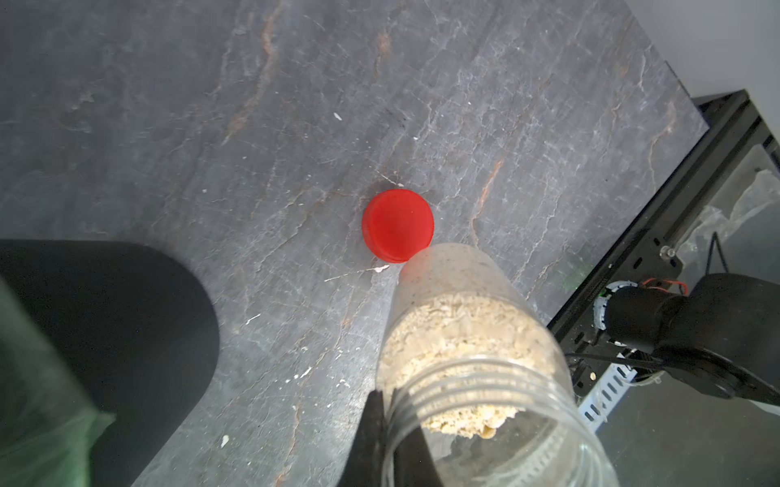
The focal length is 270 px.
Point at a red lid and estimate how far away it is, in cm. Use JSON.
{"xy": [398, 224], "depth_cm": 25.9}
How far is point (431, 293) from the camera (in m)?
0.116
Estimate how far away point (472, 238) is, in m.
0.302
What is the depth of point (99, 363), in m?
0.135
